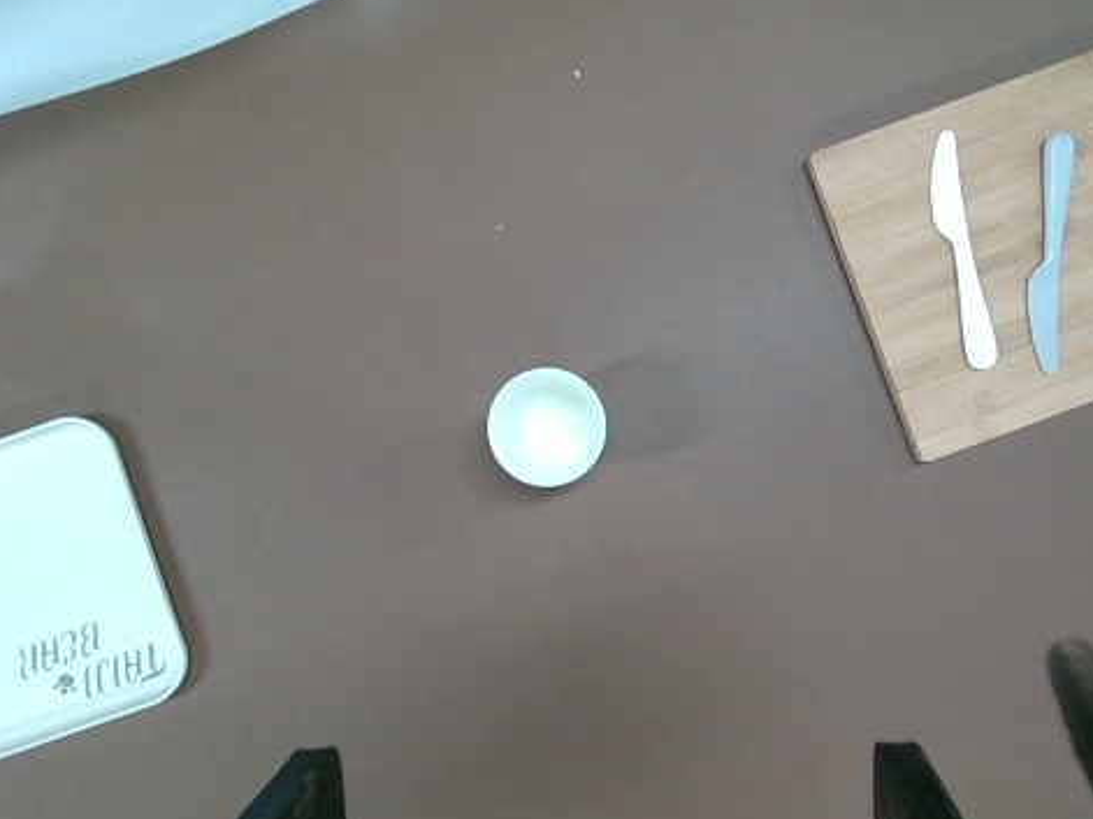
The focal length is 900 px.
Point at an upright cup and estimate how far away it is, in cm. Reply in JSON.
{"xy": [546, 428], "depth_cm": 59.0}
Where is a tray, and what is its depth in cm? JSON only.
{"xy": [35, 592], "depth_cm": 65.6}
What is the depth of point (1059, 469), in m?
0.66
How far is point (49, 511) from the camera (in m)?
0.66
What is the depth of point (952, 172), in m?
0.64
